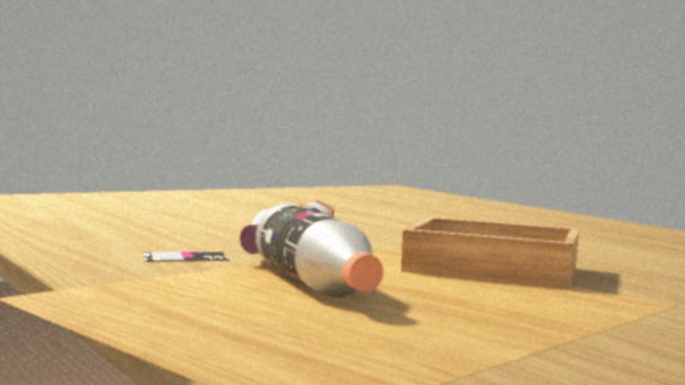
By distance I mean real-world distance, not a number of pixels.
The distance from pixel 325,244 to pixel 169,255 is 258 mm.
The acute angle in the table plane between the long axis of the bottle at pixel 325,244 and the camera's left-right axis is 67 deg.
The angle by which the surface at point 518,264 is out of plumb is 0 deg.
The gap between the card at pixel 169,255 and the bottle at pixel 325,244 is 55 mm.
